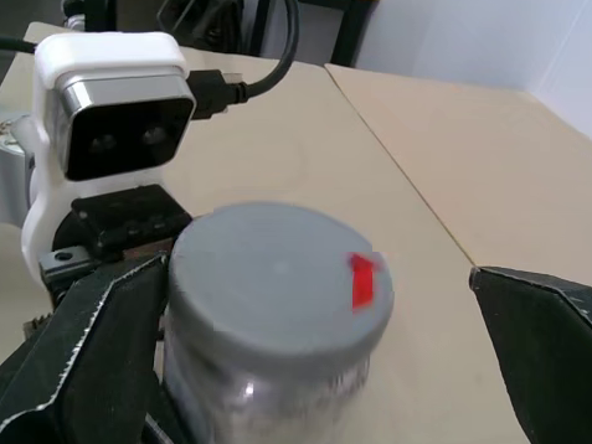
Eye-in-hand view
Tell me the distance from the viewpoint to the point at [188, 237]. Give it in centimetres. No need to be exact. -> Approximately 11 centimetres.
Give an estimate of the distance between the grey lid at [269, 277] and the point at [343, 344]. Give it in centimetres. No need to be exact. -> Somewhere around 2 centimetres.
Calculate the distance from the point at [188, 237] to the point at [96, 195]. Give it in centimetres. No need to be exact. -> roughly 9 centimetres
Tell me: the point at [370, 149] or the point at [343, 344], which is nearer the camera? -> The point at [343, 344] is closest.
